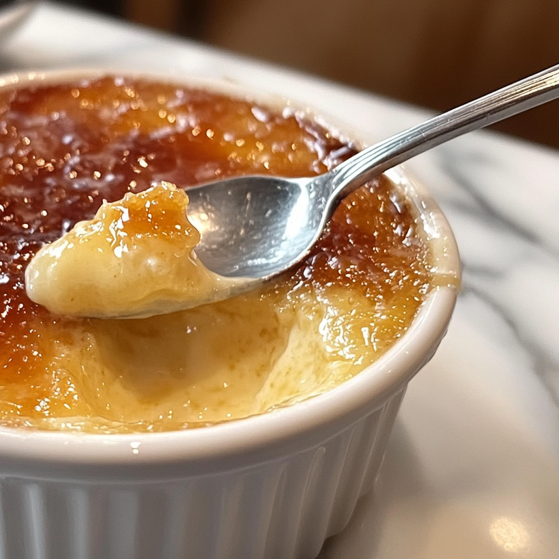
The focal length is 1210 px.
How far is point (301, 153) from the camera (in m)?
0.189
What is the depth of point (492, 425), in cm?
18.3
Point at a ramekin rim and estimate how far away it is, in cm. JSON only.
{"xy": [92, 442], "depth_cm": 13.6}
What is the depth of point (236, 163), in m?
0.189
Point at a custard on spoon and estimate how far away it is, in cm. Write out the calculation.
Position in the image: (129, 262)
Edge pixels: (27, 277), (244, 279)
Size in the image = sqrt((244 - 27)**2 + (279 - 277)**2) = 217 px
Physical size ~ 2.8 cm
Distance = focal length * physical size / size in the image = 1210 * 2.8 / 217 = 15.6 cm
